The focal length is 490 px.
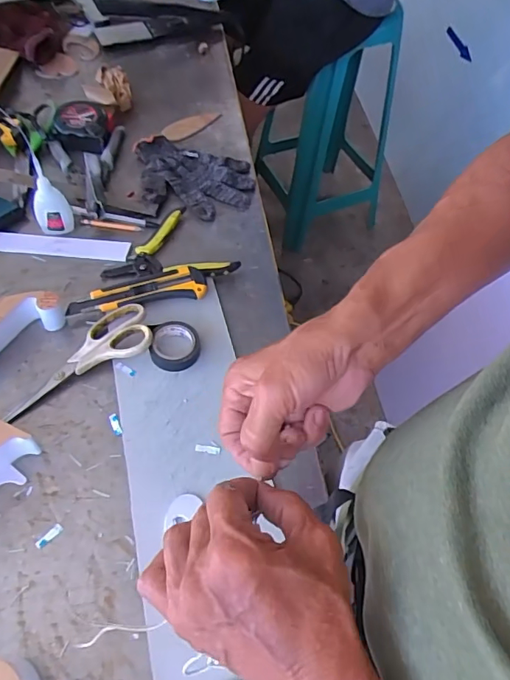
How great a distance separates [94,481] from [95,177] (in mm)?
428

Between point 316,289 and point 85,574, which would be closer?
point 85,574

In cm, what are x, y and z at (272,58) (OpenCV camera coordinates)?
(4.3, -69.9, 122.2)

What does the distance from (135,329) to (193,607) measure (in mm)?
372

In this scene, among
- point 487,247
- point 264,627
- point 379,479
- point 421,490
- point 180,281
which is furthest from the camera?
point 180,281

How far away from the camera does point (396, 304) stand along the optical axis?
0.324 meters

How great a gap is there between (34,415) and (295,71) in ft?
3.579

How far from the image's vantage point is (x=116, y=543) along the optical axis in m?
0.457

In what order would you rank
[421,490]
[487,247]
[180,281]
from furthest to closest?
[180,281] > [487,247] > [421,490]

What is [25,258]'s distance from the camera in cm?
64.0

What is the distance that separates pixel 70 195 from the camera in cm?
69.1

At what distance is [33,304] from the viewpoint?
1.841ft

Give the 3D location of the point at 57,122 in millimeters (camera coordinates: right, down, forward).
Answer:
(-299, -328, 743)

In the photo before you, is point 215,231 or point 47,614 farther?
point 215,231

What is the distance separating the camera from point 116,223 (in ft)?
2.223

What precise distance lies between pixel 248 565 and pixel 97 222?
56.0cm

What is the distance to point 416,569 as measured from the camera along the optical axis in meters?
0.252

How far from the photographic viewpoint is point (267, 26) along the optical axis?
117.0 centimetres

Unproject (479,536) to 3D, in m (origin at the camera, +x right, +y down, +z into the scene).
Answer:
(0.107, 0.094, 0.234)

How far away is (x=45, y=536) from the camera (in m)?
0.455

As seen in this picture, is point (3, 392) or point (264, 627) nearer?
point (264, 627)

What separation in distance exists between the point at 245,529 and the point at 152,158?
0.639 meters

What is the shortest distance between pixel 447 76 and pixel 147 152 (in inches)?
48.53
